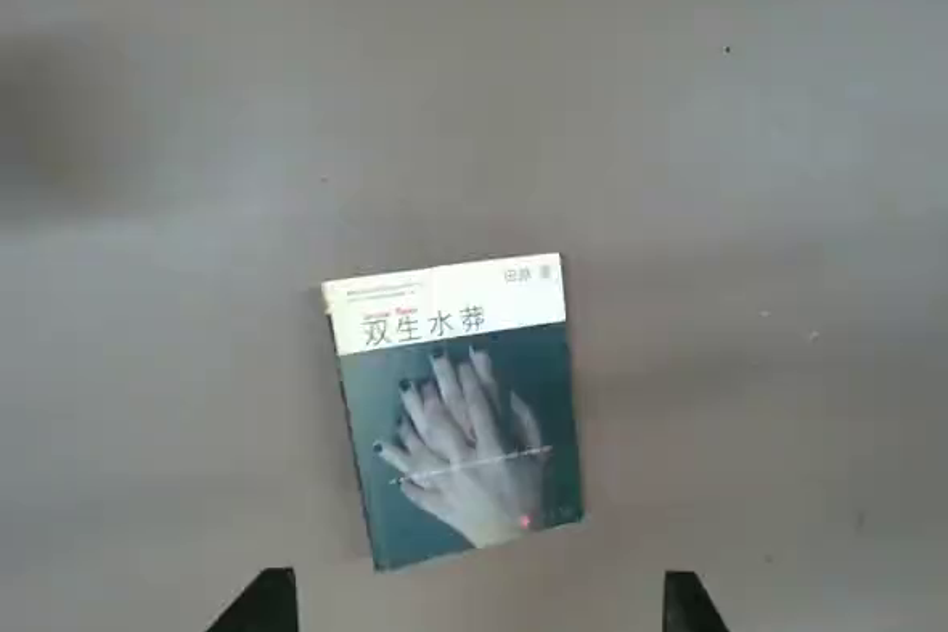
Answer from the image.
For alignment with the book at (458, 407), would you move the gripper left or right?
left
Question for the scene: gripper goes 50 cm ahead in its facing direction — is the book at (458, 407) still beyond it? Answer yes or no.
no
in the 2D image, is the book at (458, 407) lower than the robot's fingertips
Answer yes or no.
no
